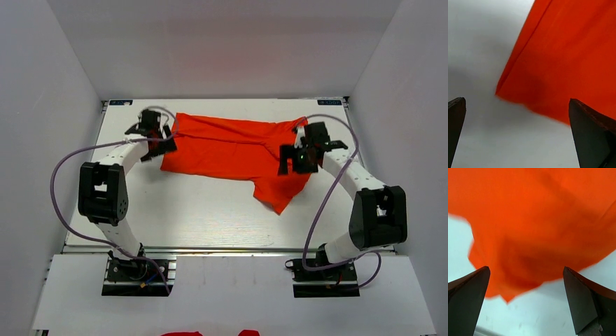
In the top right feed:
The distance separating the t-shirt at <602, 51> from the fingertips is 11.5 cm.
